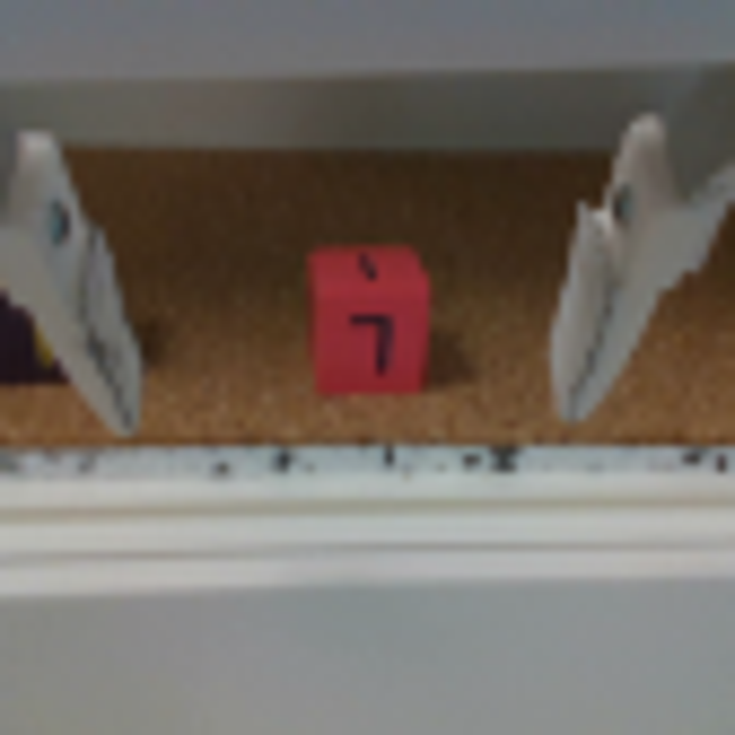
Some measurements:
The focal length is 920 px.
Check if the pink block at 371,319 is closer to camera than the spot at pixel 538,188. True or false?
True
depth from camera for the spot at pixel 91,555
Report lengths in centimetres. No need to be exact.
25 centimetres
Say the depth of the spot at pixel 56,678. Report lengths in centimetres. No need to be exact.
21 centimetres
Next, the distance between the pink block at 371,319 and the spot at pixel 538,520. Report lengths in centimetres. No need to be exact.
8 centimetres
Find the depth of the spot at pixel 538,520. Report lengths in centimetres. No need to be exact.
26 centimetres
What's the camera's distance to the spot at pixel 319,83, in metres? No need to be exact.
0.50 metres
